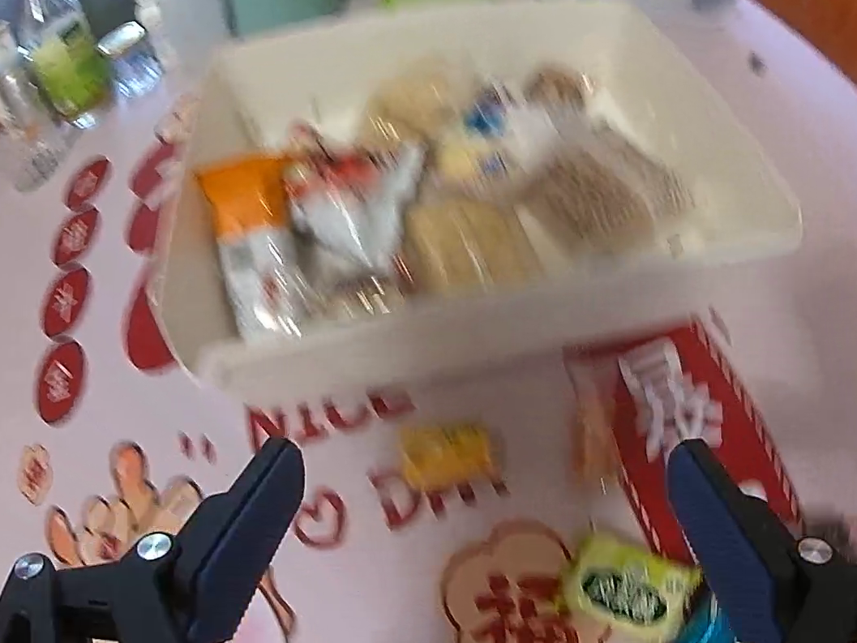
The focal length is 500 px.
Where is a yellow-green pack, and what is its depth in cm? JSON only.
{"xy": [625, 589], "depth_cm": 19.5}
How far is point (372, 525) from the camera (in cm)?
22.4
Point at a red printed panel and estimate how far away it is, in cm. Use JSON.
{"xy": [686, 418], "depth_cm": 25.4}
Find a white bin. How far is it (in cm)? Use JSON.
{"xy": [483, 341], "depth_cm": 22.8}
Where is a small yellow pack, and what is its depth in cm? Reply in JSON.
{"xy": [444, 452], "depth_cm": 22.5}
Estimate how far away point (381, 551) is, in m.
0.218
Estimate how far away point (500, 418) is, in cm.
25.4
